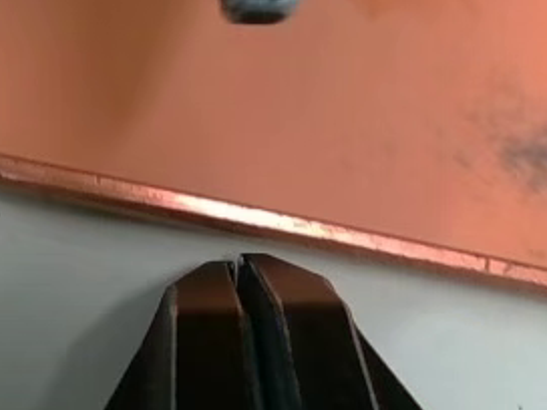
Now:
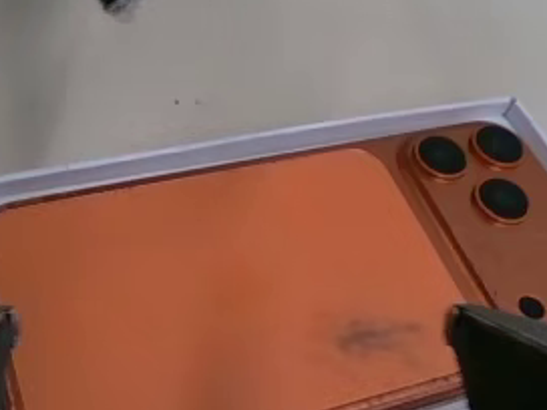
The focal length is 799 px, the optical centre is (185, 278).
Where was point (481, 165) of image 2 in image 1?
out of view
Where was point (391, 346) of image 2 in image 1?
moved
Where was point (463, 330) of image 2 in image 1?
on the gripper
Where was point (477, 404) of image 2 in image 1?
on the gripper
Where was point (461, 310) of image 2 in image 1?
on the gripper
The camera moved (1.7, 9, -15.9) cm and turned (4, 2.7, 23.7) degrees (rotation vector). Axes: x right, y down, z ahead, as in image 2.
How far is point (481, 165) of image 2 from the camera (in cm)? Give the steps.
Match in image 1: out of view, so can't triangulate
Depth by eye ≈ 24.5 cm
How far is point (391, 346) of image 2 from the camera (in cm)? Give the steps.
Match in image 1: it moved, so can't triangulate
Depth by eye ≈ 20.0 cm
